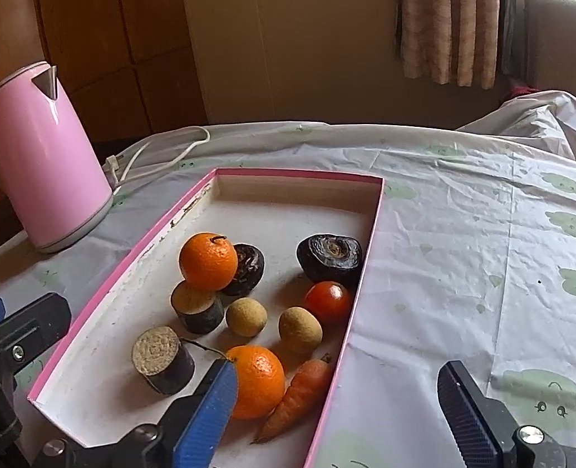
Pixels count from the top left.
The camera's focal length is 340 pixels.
**Question:** Tell me how far into the scene the spot at pixel (374,106) sits, measured from the camera. Answer in meters.
**Answer:** 1.275

**Question:** Tell me how far into the scene the spot at pixel (550,38) sits, measured from the camera. Answer in meters.
**Answer:** 0.634

**Question:** Tell me how far into the scene the spot at pixel (221,58) sits, measured from the camera. Answer in meters.
**Answer:** 1.508

**Question:** Tell me how far into the scene the spot at pixel (416,409) sits, measured from the camera. Answer in meters.
**Answer:** 0.159

**Question:** Tell me how far into the scene the spot at pixel (343,37) sits, measured from the camera. Answer in meters.
**Answer:** 1.165

